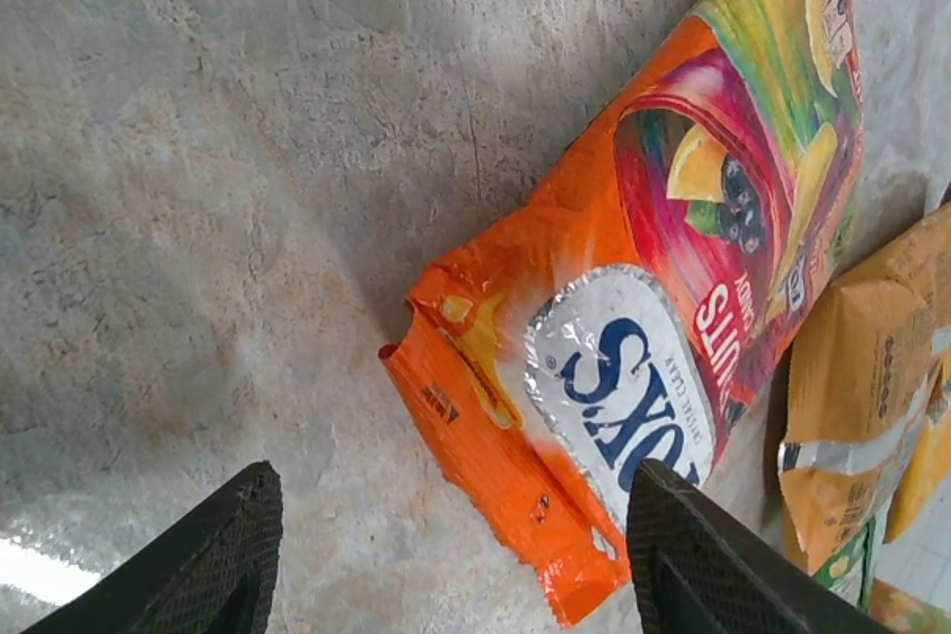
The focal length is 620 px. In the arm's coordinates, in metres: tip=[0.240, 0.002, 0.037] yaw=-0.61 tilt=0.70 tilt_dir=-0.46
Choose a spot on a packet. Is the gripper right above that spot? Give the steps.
Packet: pixel (607, 329)
Spot straight below the gripper: (347, 406)
Gap right in the picture ≈ 0.041 m
Gap up in the picture ≈ 0.014 m
Picture right, in the arm's axes = (cos(yaw), sin(yaw)) = (cos(-0.61), sin(-0.61)) = (0.820, -0.573)
Picture up, in the arm's axes = (-sin(yaw), cos(yaw)) = (0.573, 0.820)
Move = gap right × picture right + gap up × picture up = 0.041 × (0.820, -0.573) + 0.014 × (0.573, 0.820) = (0.042, -0.012) m
Goal = tip + move = (0.240, 0.002) + (0.042, -0.012) = (0.282, -0.010) m
Distance to move = √(0.042² + (-0.012)²) = 0.044 m
Lined up (within 0.02 m)? 0.044 ≥ 0.02, so no
